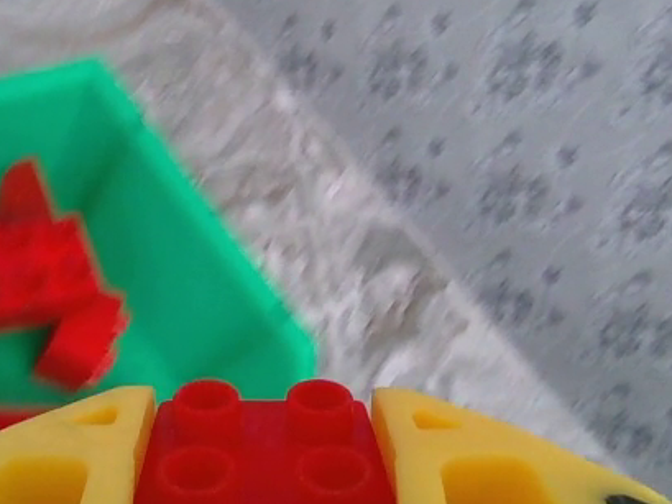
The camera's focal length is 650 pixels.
### How far does the camera sit from the red lego at (74,358)?
About 230 millimetres

### Ignore everything else; how wide is the red lego at (74,358)?
About 25 millimetres

### What size is the red lego at (74,358) along its longest edge?
About 39 millimetres

